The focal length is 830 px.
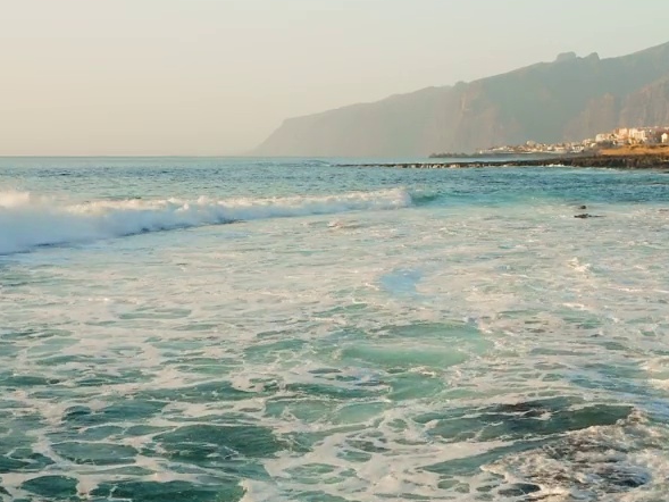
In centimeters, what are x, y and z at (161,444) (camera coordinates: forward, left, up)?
(729, 148, -168)

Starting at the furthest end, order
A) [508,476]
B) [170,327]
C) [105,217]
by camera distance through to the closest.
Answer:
[105,217]
[170,327]
[508,476]

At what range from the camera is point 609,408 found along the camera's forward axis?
25.5ft

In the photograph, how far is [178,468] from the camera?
22.0 feet

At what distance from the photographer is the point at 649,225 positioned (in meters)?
26.6

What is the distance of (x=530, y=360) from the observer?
379 inches

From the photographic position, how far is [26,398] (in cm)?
875

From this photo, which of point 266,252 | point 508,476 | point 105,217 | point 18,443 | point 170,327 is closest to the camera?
point 508,476

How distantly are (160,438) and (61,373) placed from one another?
111 inches

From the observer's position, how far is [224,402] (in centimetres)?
848

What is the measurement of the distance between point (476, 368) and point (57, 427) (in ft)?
14.7

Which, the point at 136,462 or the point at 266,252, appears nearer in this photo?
the point at 136,462

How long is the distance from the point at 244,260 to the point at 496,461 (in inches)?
548

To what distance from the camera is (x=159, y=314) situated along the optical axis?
13.3m

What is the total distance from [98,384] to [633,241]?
1663 centimetres

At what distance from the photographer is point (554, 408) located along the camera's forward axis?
782 centimetres

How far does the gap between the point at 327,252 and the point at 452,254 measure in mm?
3261

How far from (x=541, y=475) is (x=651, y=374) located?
3359 mm

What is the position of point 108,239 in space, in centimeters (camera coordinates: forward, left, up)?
(2632, 698, 37)

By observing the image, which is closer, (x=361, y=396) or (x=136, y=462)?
(x=136, y=462)

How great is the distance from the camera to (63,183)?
2525 inches

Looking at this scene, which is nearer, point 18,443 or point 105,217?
point 18,443

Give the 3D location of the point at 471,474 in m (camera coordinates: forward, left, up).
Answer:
(6.34, -1.07, -1.73)
